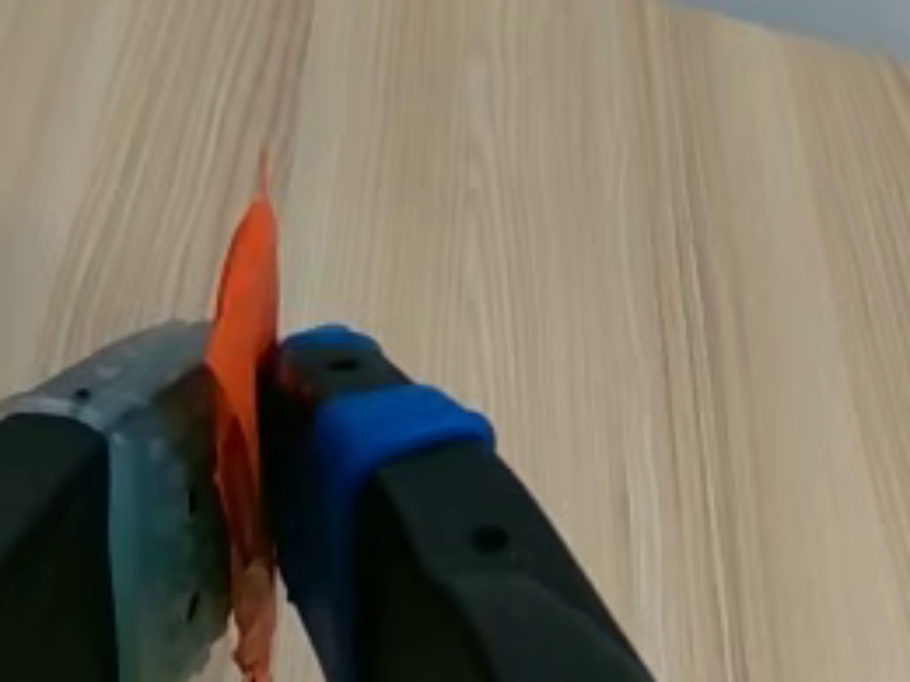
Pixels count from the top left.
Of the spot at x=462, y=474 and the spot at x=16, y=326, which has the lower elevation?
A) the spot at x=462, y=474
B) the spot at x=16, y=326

B) the spot at x=16, y=326

